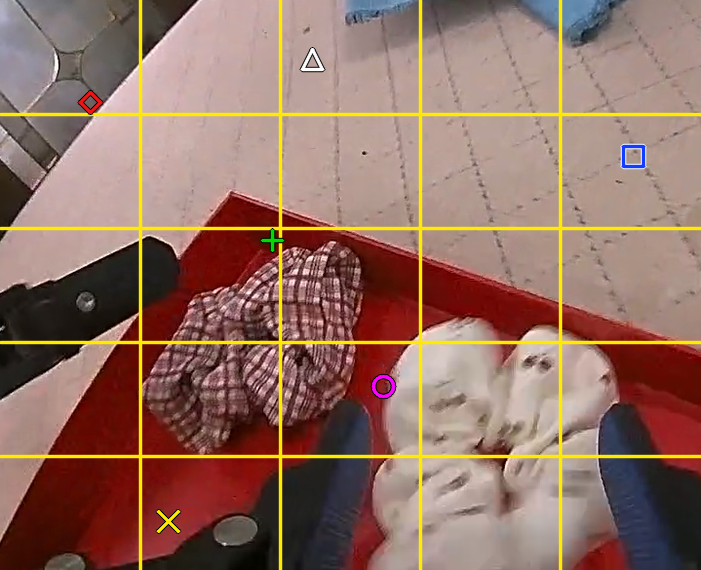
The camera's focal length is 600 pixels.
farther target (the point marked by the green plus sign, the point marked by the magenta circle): the point marked by the green plus sign
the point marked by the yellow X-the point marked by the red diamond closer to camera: the point marked by the yellow X
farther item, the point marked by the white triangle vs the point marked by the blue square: the point marked by the white triangle
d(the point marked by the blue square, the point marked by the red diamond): 87.8 cm
